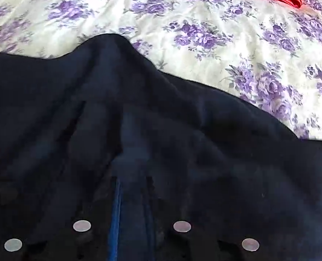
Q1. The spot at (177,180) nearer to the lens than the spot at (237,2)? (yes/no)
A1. Yes.

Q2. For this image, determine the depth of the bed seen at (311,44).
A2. 22.3 cm.

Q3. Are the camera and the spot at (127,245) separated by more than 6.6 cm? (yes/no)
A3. Yes.

